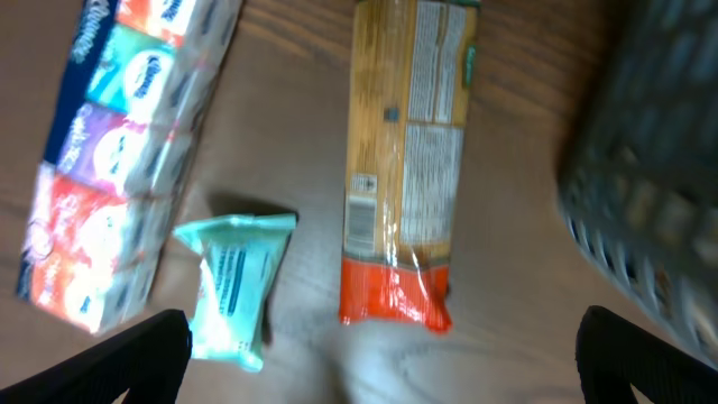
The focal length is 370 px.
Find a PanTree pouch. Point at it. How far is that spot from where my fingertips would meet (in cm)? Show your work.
Where the fingertips would meet: at (358, 331), depth ≈ 9.5 cm
PanTree pouch: at (238, 241), depth ≈ 26.7 cm
Forward = object depth - fingertip depth = 26.7 - 9.5 = 17.2 cm
Right of the fingertips ≈ -8.9 cm
Down from the fingertips ≈ -0.5 cm
Straight-line distance = sqrt(forward^2 + right^2 + down^2) = sqrt(17.2^2 + (-8.9)^2 + (-0.5)^2) = 19.4 cm
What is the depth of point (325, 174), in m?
0.289
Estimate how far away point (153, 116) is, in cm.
23.2
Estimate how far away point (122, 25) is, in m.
0.221
